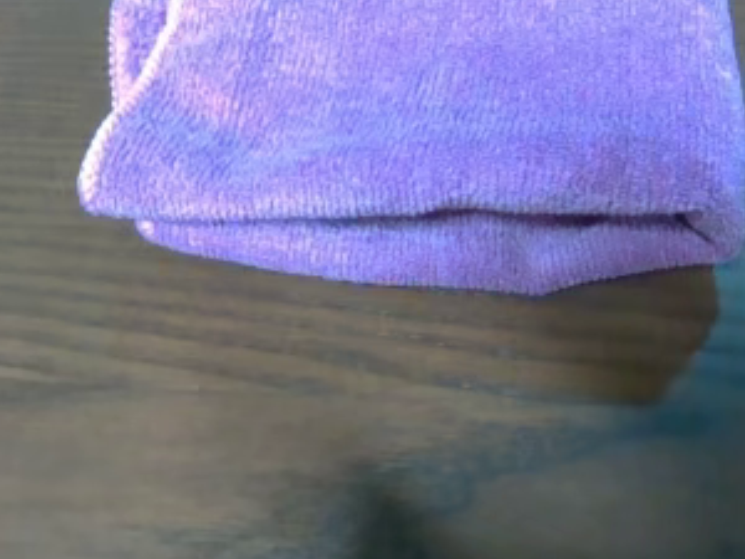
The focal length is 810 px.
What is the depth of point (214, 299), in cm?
20.8
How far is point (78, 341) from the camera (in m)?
0.207
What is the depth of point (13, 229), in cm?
22.5
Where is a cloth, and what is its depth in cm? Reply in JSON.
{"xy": [428, 105], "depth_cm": 18.2}
